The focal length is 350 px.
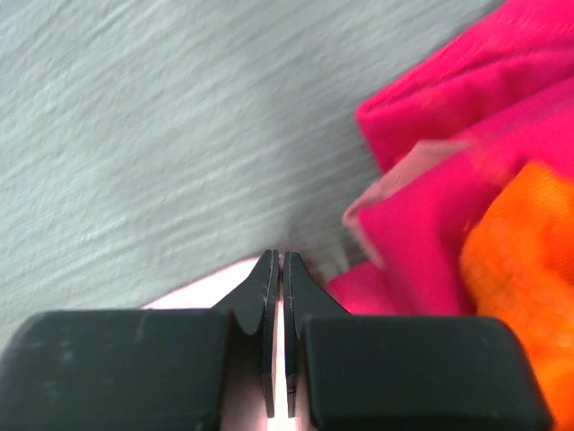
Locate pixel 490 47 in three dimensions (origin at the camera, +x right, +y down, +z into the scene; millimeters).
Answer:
(63, -53, 109)

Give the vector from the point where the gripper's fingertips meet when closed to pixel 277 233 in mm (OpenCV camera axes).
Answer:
(-2, -10, 14)

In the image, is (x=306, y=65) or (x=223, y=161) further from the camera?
(x=223, y=161)

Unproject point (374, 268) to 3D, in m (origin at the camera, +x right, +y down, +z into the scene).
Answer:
(0.033, 0.021, 0.136)

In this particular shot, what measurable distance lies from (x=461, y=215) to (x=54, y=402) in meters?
0.083

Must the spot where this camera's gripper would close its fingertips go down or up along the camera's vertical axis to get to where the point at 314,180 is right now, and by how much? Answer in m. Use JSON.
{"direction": "up", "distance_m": 0.033}

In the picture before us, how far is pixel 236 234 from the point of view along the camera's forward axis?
0.556 ft

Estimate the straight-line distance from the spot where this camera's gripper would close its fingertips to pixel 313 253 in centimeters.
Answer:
1.8

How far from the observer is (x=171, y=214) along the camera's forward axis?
17.7 cm

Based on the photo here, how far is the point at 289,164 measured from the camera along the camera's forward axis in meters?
0.152

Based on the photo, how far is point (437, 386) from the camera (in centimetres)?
3.1

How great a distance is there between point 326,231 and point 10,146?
0.595ft

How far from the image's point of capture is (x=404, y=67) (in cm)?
12.9

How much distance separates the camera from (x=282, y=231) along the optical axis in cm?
16.2

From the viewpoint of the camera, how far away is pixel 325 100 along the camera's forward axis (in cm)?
14.0

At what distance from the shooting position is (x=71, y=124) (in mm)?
178

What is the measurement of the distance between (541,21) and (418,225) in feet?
0.251

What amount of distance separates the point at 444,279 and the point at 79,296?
21.2 cm

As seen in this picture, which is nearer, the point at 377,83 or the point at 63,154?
the point at 377,83

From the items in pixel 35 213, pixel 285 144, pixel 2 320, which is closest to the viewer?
pixel 285 144

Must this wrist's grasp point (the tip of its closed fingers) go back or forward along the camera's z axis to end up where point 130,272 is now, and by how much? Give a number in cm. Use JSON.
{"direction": "forward", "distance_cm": 4.6}

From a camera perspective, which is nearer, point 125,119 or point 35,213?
point 125,119

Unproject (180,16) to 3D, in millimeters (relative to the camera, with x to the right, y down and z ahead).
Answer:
(-45, -83, 147)

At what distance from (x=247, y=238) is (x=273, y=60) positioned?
0.079 meters

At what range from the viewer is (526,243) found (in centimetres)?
7.2

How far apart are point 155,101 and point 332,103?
3.22 inches

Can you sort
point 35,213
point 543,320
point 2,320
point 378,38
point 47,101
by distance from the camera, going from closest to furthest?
point 543,320 < point 378,38 < point 47,101 < point 35,213 < point 2,320
